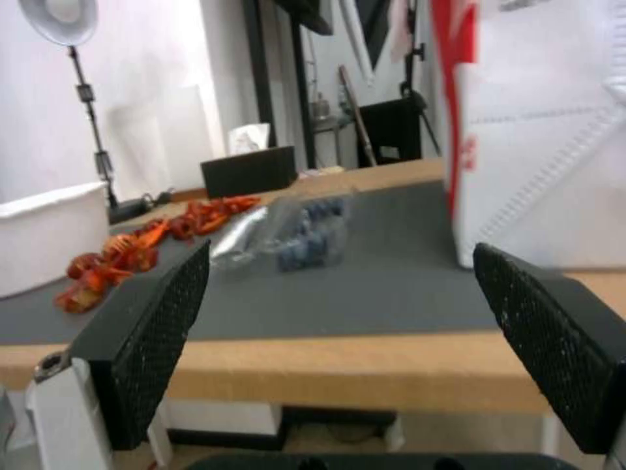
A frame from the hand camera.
[INFO] the bag located at (541, 130) camera depth: 0.228 metres
[INFO] the spot at (94, 397) depth value: 0.067 metres
[INFO] direct distance the spot at (523, 332)–the bag located at (541, 130): 0.188 metres
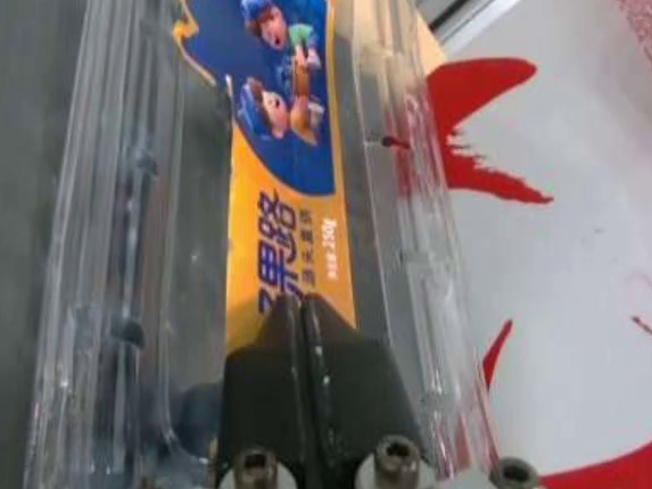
[INFO] the lid located at (275, 102) camera depth: 0.173 metres
[INFO] the spot at (651, 474) depth value: 0.209 metres
[INFO] direct distance the lid located at (275, 102)–the spot at (649, 369): 0.159 metres
